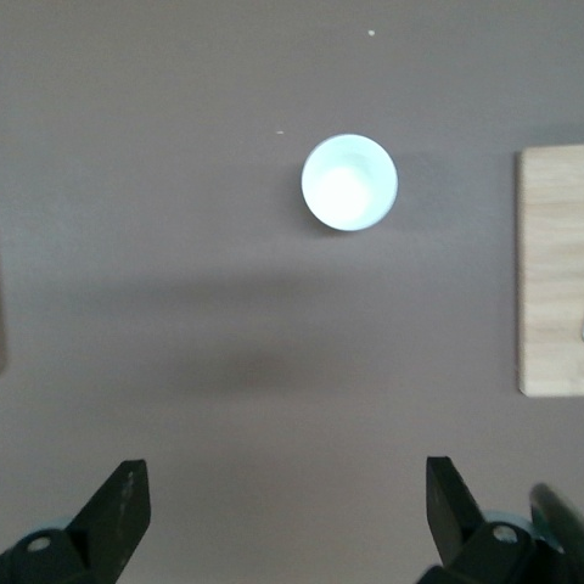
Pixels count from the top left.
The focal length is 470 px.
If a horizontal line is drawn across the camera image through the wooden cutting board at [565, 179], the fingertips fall below it.
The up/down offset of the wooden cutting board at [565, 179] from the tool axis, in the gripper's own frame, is 13.4 cm up.
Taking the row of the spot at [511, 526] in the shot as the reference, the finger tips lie above it.
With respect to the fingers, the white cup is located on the right.
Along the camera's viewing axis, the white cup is 42.9 cm out.
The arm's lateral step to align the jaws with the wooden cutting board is 24.6 cm right.
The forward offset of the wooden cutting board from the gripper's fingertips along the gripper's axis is 29.1 cm.
